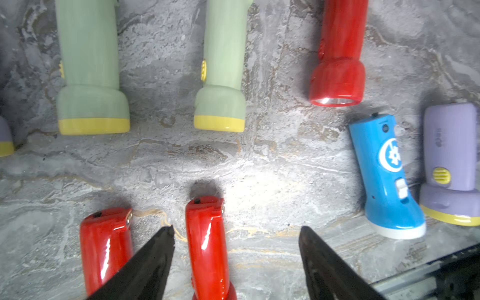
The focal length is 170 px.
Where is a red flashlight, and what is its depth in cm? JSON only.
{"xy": [212, 284], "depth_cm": 15.3}
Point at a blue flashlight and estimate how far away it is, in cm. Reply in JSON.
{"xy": [394, 214], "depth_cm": 16.7}
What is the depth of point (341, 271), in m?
0.06
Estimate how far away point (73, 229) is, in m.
0.17
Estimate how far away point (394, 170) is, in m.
0.17
